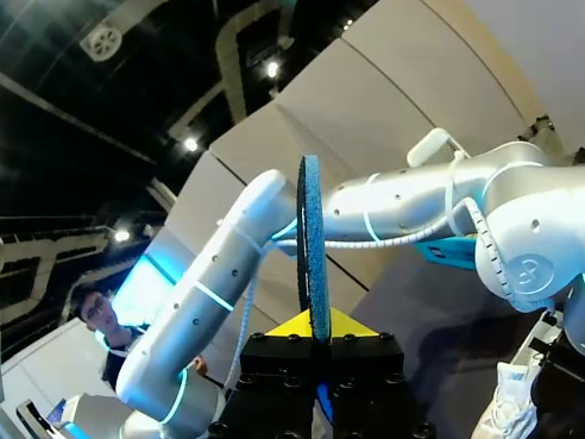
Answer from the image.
1. the depth at the spot at [354, 50]?
170 cm
2. Distance of the spot at [244, 91] relative to the spot at [354, 50]?
417 cm
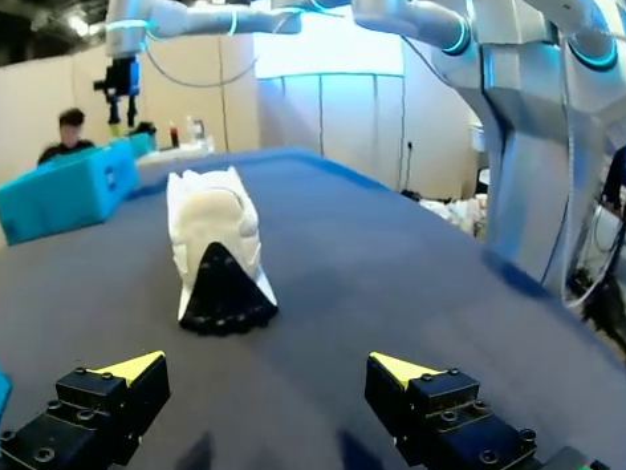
3. the depth at the spot at [334, 179]?
70 cm
4. Distance of the spot at [178, 250] relative to the spot at [293, 409]?
15 cm
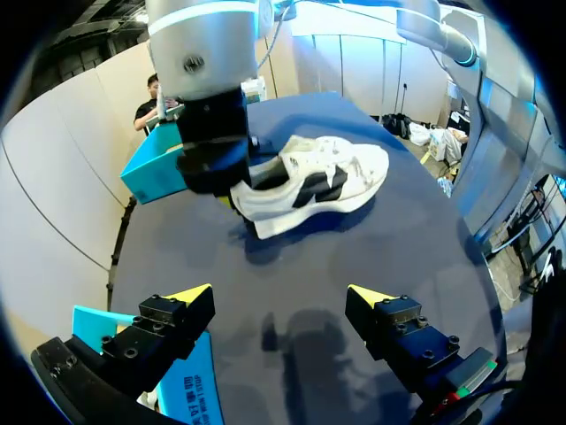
5. the depth at the spot at [154, 303]?
6 cm
6. Distance of the spot at [412, 248] relative to the spot at [421, 100]?
274 cm
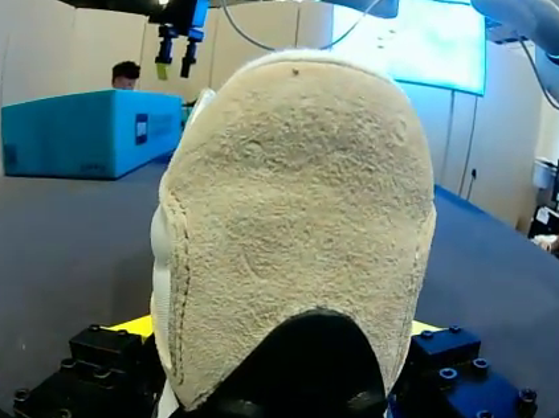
7. the depth at the spot at [183, 12]?
41 cm
8. Distance of the spot at [251, 7] relative to the spot at [77, 176]?
235 cm
